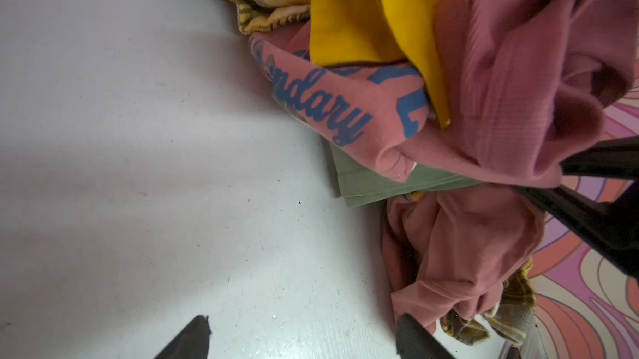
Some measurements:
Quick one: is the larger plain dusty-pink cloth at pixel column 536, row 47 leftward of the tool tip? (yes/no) No
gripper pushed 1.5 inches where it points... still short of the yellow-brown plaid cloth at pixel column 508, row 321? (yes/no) Yes
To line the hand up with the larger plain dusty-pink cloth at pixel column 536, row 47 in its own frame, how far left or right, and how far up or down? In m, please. It's 0.100 meters right and 0.095 meters up in the gripper's frame.
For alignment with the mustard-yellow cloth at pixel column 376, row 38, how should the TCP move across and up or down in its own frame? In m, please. Aligning the claw with the mustard-yellow cloth at pixel column 376, row 38 in the tool frame takes 0.042 meters right and 0.101 meters up.
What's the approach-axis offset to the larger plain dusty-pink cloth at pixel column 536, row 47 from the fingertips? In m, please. Around 0.051 meters to go.
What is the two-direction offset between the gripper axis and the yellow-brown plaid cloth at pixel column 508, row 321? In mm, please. To line the gripper up with the yellow-brown plaid cloth at pixel column 508, row 321 in its own frame, it should move 173 millimeters right and 88 millimeters down.
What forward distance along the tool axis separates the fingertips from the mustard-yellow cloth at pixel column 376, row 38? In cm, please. It's 8.6 centimeters.
